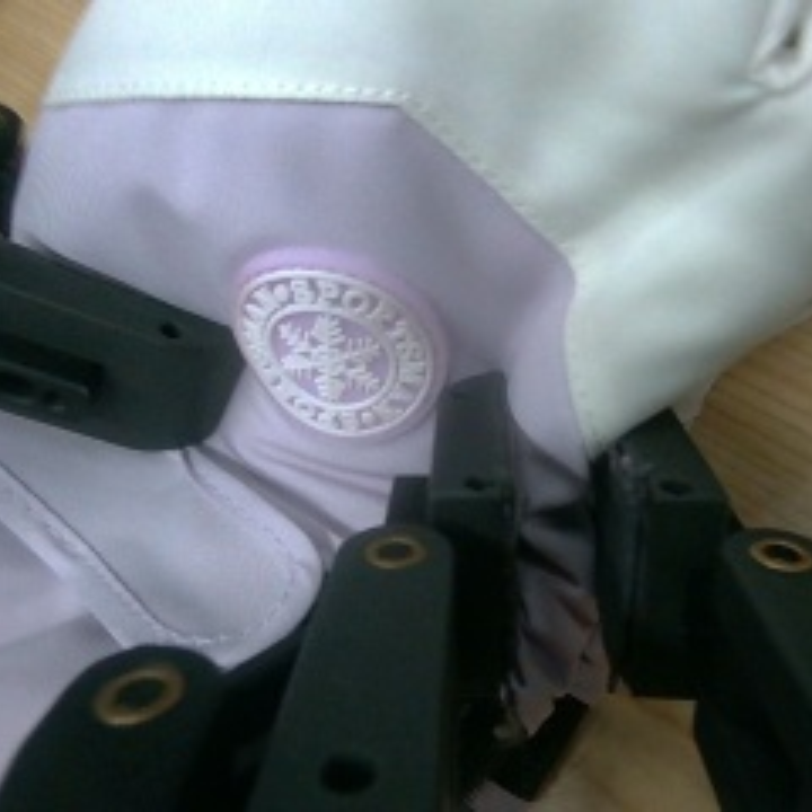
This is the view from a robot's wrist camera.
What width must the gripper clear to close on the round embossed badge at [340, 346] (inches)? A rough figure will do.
1 in.
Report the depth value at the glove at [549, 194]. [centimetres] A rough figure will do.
8 cm.
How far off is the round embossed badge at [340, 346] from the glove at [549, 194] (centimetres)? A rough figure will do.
3 cm.
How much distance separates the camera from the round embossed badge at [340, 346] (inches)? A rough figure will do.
4 in.
